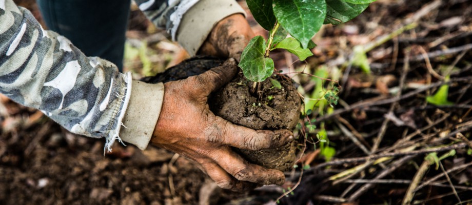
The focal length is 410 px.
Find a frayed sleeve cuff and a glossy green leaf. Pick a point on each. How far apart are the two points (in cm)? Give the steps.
Frayed sleeve cuff: pixel (142, 113), depth: about 47.7 cm
Glossy green leaf: pixel (256, 61), depth: about 45.8 cm
Gap in the image plane: about 14.2 cm
Depth gap = 47.7 - 45.8 = 1.9 cm
Distance = sqrt(gap in the image plane^2 + depth gap^2) = sqrt(14.2^2 + 1.9^2) = 14.3 cm
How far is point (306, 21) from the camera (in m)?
0.38
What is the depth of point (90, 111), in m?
0.46
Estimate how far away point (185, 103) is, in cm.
48.4
